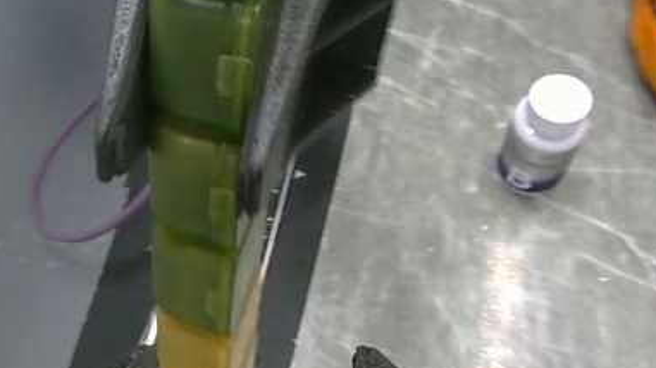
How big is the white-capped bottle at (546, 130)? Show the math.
Actual size ≈ 9.2 cm
Endpoints: (516, 191), (572, 78)
Apparent size = √((572 − 516)² + (191 − 78)²) = 126 px
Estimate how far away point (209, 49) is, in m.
0.130
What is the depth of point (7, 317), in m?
0.508
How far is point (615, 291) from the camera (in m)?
0.478
